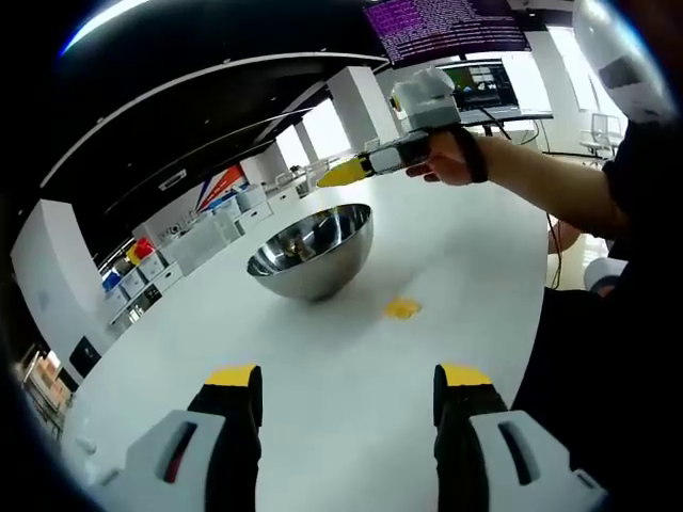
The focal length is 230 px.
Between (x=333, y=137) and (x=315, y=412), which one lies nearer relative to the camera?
(x=315, y=412)

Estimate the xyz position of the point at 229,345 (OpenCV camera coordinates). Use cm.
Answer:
(-19.6, 14.0, 31.3)

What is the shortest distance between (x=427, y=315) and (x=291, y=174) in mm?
5499

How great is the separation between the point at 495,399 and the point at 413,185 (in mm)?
710

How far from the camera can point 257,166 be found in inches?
247.63

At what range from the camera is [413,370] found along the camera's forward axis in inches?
7.14

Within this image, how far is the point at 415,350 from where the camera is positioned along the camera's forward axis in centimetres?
20.0

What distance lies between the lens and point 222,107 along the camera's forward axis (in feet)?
9.316

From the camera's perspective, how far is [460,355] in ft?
0.567

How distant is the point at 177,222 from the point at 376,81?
303.84 inches

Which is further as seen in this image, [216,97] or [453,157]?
[216,97]

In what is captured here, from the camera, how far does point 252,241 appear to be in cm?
86.9

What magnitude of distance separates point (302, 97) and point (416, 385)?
5657mm

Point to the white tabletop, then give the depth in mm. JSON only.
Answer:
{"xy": [320, 363], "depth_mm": 228}

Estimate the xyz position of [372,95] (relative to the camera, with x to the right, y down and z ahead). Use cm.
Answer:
(44.3, -314.9, 348.9)

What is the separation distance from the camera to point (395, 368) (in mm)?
191

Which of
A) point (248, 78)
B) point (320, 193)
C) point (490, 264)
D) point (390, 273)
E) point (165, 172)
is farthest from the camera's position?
point (165, 172)

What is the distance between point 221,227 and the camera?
1.244 metres
